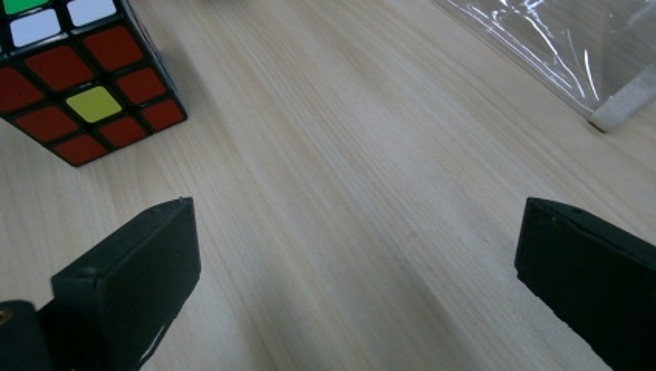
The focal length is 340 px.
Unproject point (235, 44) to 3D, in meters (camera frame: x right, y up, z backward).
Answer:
(-0.052, 0.080, -0.189)

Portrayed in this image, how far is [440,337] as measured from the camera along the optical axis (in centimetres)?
11.9

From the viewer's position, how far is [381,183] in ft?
0.48

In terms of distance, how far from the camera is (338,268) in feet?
0.43

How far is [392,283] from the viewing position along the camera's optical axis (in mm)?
128

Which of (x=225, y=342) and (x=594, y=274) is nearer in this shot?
(x=594, y=274)

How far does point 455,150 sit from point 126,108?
0.15m

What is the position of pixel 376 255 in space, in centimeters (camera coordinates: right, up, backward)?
(1.9, -2.8, -13.3)

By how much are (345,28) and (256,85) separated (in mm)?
63

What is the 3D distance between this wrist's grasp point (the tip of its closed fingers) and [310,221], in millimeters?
33

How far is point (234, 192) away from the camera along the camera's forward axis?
148mm

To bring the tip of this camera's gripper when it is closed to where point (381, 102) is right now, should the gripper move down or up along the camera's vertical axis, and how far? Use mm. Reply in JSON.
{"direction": "up", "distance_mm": 47}

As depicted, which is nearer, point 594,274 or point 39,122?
point 594,274

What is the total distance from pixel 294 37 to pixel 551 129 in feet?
0.46

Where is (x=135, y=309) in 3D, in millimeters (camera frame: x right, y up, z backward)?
(-35, -23, -61)

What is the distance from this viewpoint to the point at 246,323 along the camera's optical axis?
0.405ft

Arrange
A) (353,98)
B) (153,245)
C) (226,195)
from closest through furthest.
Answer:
1. (153,245)
2. (226,195)
3. (353,98)

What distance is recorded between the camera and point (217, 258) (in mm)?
135

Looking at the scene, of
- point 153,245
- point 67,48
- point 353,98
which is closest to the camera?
point 153,245

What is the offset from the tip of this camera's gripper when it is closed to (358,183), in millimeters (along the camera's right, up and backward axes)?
(5, 7, -35)

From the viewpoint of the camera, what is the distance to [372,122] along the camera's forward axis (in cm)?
16.1

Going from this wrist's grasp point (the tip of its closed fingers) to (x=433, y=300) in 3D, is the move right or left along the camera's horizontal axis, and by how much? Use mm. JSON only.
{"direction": "right", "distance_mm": 31}

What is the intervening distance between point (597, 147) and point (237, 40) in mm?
189

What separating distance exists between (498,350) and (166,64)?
0.20 metres

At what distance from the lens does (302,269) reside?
0.432 feet

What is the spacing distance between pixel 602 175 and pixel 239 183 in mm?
158

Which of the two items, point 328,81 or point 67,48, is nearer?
point 67,48
